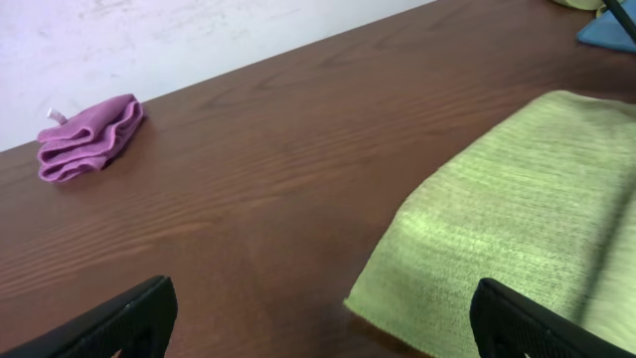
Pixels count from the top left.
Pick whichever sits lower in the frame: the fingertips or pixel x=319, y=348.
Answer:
In the frame, pixel x=319, y=348 appears lower than the fingertips.
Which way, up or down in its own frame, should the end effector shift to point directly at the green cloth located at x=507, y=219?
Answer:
To aim directly at the green cloth located at x=507, y=219, the end effector must shift, in its own frame, down.
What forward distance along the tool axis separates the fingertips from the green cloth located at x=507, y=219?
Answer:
The green cloth located at x=507, y=219 is 140 millimeters ahead.
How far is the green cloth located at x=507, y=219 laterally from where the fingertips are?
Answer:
145 millimeters to the right to line up with the green cloth located at x=507, y=219.
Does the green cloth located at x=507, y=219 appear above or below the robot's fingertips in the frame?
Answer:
In the frame, the green cloth located at x=507, y=219 is above the robot's fingertips.
